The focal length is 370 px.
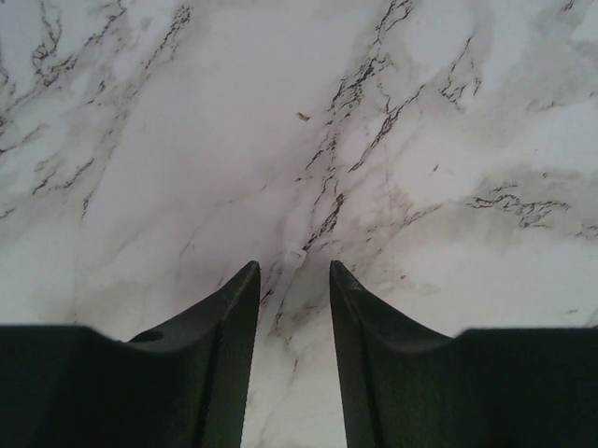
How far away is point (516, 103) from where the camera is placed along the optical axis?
153 mm

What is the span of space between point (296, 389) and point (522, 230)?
117 millimetres

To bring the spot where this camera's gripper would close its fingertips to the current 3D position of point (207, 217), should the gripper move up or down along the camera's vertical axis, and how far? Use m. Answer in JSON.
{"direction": "up", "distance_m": 0.022}

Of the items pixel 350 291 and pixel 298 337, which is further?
pixel 298 337

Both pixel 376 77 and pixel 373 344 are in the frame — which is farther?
pixel 376 77

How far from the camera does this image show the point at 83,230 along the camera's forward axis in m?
0.155

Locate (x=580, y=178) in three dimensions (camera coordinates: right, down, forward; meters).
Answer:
(0.119, -0.020, 0.154)

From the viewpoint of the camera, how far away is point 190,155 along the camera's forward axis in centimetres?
15.4

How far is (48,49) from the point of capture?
0.154m

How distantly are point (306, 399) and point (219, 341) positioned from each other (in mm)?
95

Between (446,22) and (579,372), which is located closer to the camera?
(579,372)

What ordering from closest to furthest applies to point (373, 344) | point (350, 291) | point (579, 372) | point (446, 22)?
point (579, 372) → point (373, 344) → point (350, 291) → point (446, 22)

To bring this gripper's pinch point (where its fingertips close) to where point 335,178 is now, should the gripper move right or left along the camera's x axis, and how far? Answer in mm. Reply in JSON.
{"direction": "right", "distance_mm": 20}

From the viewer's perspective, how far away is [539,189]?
154mm

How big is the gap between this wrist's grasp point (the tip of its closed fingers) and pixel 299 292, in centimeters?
1.3

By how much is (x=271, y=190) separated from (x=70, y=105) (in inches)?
3.66

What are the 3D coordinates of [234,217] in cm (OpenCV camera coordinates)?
(-2.8, -0.4, 15.4)

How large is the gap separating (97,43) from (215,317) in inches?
5.35

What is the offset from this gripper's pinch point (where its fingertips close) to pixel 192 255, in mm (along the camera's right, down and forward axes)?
(-40, -6, 6)

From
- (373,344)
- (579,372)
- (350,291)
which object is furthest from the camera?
(350,291)

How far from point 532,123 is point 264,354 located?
0.149 m

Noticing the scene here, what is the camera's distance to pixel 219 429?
76 millimetres

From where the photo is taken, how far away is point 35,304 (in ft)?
0.509

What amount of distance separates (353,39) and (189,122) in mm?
77

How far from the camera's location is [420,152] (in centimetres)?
15.4

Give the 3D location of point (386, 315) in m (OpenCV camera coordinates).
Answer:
(0.021, 0.022, 0.091)

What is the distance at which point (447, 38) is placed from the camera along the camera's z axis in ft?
0.502
